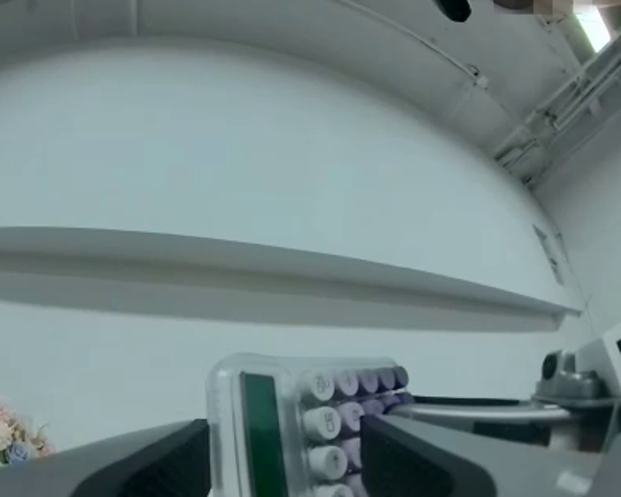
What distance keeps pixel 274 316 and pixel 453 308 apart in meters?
0.802

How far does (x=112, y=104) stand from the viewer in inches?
25.87

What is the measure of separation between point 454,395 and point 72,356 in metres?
1.233

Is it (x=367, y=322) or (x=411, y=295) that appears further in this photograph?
(x=411, y=295)

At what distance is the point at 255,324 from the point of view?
614 millimetres

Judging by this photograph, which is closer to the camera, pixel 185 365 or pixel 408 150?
pixel 185 365

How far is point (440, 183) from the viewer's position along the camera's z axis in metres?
1.144

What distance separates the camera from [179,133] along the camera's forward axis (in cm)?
67.5

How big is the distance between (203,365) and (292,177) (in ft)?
1.932

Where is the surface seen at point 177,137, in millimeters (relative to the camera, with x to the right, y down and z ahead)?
(-395, -356, 661)

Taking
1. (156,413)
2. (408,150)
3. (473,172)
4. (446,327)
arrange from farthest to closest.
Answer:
(473,172) → (408,150) → (446,327) → (156,413)

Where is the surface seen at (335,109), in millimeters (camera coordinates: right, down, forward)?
(128, -681, 1130)

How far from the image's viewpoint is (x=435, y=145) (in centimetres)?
143.7

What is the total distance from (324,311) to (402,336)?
0.309 metres

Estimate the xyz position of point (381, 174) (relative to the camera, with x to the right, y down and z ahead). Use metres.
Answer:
(0.279, -0.295, 0.944)

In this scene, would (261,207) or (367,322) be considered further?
(367,322)

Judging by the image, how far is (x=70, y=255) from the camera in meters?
0.485

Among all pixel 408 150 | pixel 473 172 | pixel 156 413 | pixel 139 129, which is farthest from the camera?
pixel 473 172

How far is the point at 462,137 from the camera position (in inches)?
75.96

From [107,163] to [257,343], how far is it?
65.3 centimetres

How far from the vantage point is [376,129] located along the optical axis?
1.178 metres

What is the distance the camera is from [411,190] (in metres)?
0.978

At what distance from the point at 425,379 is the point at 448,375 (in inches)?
5.08
